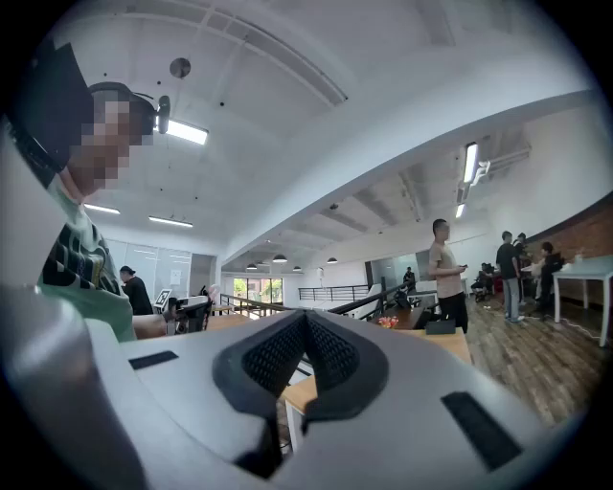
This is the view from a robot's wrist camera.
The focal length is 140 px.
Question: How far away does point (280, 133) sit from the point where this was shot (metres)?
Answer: 2.12

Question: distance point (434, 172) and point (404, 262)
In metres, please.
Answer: 5.03

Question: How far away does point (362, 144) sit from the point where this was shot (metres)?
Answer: 1.17

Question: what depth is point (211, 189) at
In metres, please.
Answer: 3.33

